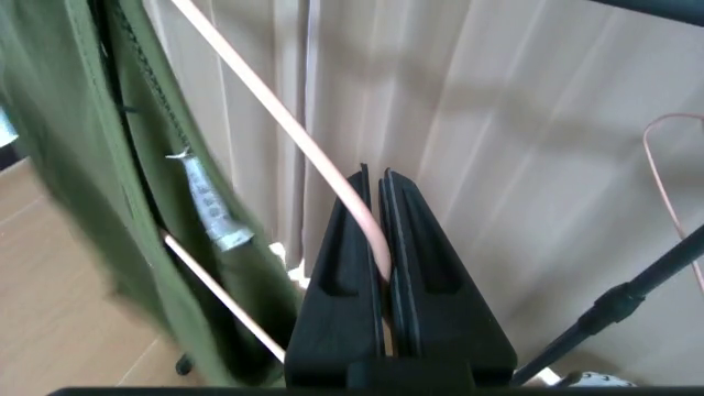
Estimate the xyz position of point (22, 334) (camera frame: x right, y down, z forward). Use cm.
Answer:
(-91.1, 38.2, 99.7)

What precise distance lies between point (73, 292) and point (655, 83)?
1.453 meters

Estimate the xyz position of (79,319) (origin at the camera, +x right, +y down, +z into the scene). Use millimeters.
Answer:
(-780, 351, 1034)

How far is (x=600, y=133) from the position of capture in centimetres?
54.8

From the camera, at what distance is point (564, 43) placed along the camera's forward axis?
1.543 feet

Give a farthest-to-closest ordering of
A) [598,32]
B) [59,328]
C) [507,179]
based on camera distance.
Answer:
[59,328] → [507,179] → [598,32]

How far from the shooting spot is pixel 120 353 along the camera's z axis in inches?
38.94

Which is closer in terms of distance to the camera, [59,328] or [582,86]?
[582,86]

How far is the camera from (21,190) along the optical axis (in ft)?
4.209

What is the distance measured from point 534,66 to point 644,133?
20.0cm

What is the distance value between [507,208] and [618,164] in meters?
0.198

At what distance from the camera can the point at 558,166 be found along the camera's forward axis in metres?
0.612

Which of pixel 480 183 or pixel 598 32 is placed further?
pixel 480 183

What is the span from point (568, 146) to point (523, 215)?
17.9cm

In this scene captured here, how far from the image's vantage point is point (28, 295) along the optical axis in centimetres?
106.3

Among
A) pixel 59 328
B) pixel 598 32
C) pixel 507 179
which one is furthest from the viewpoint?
pixel 59 328

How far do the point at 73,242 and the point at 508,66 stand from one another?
1.366m

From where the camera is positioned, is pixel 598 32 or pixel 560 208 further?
pixel 560 208

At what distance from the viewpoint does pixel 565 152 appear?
1.932 ft

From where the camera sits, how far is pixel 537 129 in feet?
1.877

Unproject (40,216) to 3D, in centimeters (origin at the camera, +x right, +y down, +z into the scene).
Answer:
(-106.5, 6.1, 123.0)

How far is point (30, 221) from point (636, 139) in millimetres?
1673

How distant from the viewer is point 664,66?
45.7cm
